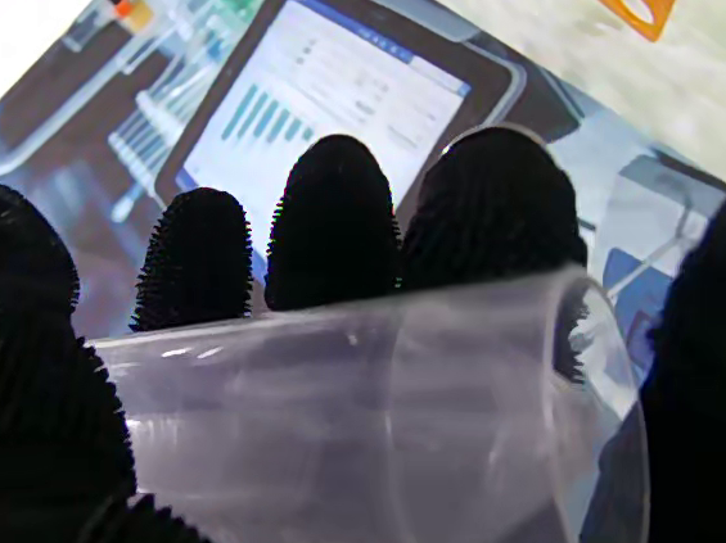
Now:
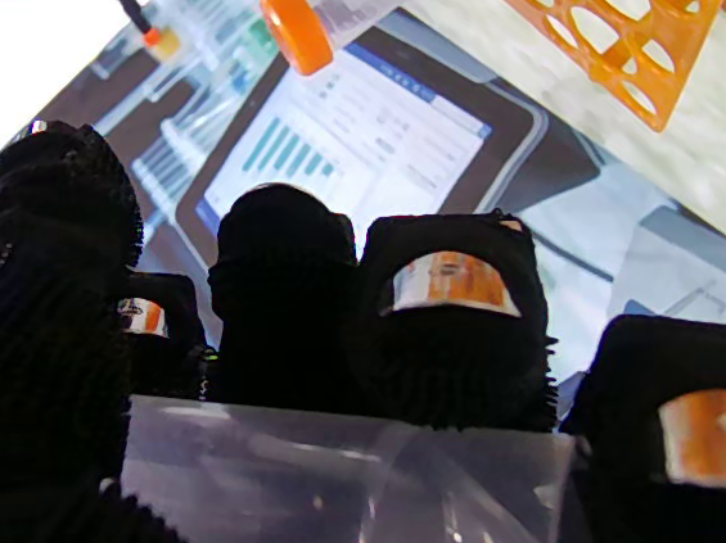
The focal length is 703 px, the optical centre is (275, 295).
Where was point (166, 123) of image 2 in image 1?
[141, 95]
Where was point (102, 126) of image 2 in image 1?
[75, 100]
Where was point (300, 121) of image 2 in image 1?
[277, 87]
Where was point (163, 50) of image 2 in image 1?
[136, 21]
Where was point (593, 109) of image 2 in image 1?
[575, 52]
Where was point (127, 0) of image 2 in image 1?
out of view
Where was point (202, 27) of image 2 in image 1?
out of view
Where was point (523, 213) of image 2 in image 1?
hidden
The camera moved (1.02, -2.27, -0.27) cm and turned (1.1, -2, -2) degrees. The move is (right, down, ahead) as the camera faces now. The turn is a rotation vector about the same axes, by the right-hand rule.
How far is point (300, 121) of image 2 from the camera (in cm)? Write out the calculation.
Match in image 1: (277, 87)
Lens distortion: small
Without the rotation = (277, 87) rotated by (-1.1, 2, 2) degrees = (308, 102)
Shift in y = 102 - 121 = -19 px
Pixels from centre = 102 - 295 = -193 px
Depth = (focal length × move down - pixels from centre × move ahead) / shift = (703 × (-2.27) - (-193) × (-0.27)) / (-19) = (-1595.81 - 52.11) / (-19) = -1647.92 / (-19) = 86.7 cm
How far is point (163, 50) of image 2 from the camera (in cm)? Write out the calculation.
Match in image 1: (136, 21)
Lens distortion: small
Without the rotation = (136, 21) rotated by (-1.1, 2, 2) degrees = (172, 34)
Shift in y = 34 - 50 = -16 px
Pixels from centre = 34 - 295 = -261 px
Depth = (focal length × move down - pixels from centre × move ahead) / shift = (703 × (-2.27) - (-261) × (-0.27)) / (-16) = (-1595.81 - 70.47) / (-16) = -1666.28 / (-16) = 104.1 cm
